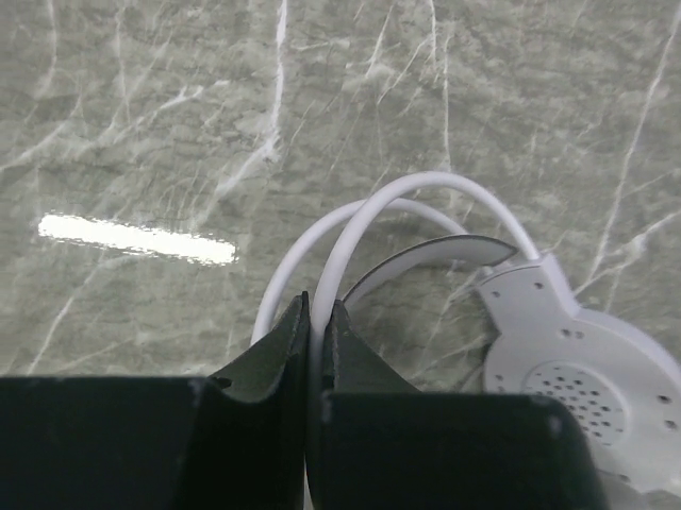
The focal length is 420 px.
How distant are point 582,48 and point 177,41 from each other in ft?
0.91

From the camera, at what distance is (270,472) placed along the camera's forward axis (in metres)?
0.06

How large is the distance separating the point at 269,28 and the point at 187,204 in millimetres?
119

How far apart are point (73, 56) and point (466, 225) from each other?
0.818 feet

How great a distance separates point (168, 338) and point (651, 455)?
0.25 m

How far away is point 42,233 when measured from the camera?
218 millimetres

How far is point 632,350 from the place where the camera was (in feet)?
0.62

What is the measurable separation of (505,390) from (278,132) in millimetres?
205

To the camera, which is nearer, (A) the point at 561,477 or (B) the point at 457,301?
(A) the point at 561,477

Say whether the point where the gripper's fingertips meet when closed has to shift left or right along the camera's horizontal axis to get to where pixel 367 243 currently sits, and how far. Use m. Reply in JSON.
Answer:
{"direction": "right", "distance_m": 0.023}

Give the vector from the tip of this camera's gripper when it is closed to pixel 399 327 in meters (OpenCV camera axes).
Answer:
(0.043, 0.025, 0.105)

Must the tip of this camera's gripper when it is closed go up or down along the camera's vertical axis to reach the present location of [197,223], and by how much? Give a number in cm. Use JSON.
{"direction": "up", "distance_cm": 3.7}

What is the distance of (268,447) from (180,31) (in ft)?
0.84

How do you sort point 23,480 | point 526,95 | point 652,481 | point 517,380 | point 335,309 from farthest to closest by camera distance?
point 526,95, point 517,380, point 652,481, point 335,309, point 23,480

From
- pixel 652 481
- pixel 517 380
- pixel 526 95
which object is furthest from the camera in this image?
pixel 526 95

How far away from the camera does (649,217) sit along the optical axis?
0.30 meters

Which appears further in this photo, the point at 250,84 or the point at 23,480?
the point at 250,84

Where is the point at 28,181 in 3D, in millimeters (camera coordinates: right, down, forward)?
(-165, -41, 219)

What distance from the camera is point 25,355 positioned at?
213 millimetres

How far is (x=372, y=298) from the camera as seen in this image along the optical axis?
0.827 ft

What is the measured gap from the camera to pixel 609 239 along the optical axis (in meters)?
0.29

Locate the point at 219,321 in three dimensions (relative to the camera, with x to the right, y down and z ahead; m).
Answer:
(-0.067, 0.036, 0.234)

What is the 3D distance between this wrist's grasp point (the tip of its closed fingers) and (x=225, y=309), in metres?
0.10

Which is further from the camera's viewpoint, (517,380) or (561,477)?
(517,380)

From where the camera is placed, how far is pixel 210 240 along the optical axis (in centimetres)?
23.5

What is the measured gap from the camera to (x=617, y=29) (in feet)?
1.00

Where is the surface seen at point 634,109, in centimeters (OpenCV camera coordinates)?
(21.7, -10.8, 30.2)
